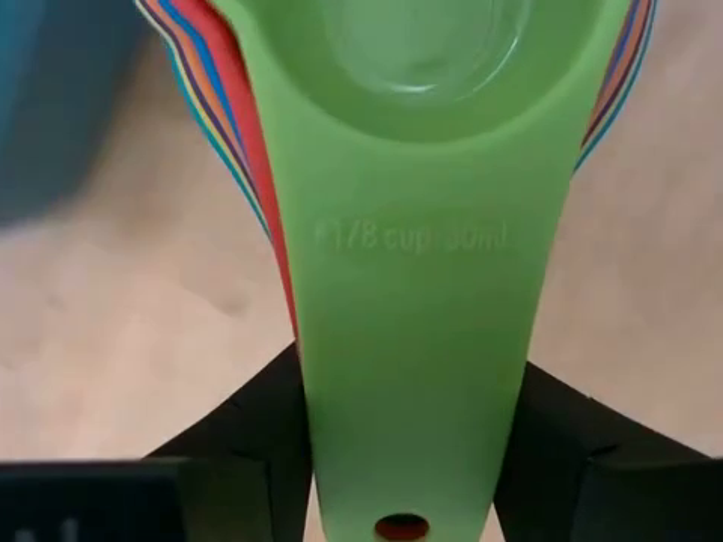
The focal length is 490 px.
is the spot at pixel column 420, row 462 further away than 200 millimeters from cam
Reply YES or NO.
NO

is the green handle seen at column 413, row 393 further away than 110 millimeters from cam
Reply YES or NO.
NO

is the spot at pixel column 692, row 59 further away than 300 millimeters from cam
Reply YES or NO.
NO

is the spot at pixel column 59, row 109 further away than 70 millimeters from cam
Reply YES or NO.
YES

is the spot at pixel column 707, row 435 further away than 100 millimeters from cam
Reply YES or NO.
YES

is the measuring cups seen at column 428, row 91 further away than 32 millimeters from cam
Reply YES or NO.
YES

